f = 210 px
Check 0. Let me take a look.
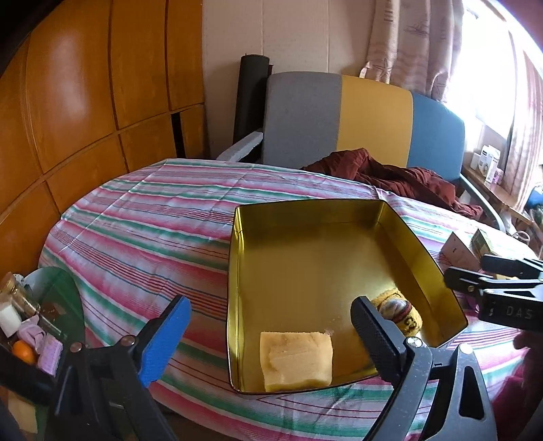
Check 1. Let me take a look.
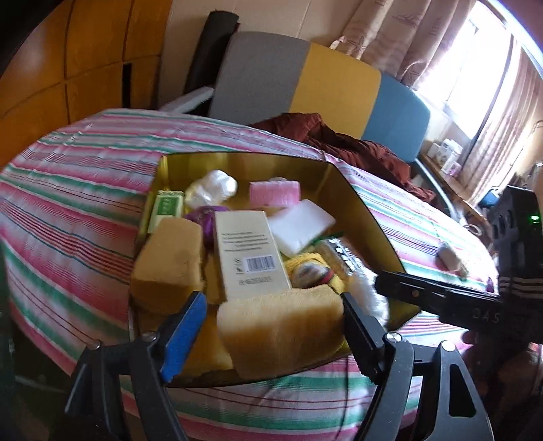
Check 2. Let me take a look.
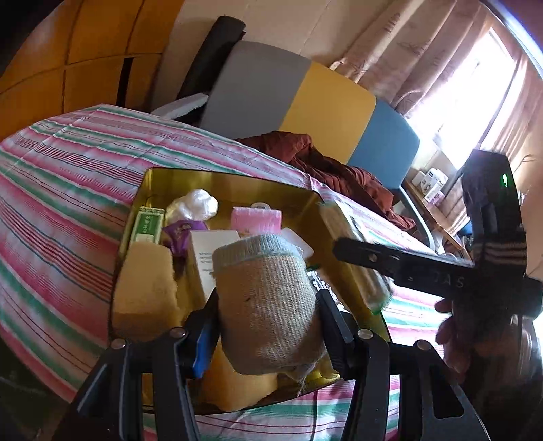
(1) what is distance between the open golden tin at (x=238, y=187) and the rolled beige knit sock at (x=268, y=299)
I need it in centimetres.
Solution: 24.7cm.
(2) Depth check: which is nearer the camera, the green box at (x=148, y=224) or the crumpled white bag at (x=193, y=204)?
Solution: The green box.
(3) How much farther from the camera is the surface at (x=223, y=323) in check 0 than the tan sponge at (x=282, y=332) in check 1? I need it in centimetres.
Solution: 13.9cm.
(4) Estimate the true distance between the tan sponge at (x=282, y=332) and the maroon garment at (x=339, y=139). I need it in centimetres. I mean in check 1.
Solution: 65.0cm.
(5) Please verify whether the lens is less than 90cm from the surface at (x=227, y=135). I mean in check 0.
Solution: No.
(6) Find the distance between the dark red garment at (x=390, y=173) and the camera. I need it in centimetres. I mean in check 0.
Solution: 59.0cm.
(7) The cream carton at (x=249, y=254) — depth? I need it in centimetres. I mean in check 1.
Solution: 17.1cm.
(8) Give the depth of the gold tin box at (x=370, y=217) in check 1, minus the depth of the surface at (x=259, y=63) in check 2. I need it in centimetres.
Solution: -46.1cm.
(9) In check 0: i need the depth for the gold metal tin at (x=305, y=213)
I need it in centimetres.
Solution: 36.1cm.
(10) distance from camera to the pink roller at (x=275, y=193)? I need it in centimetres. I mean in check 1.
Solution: 26.7cm.
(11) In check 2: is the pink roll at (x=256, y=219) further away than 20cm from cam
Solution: Yes.
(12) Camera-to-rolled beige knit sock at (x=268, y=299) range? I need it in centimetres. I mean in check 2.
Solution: 9.1cm.
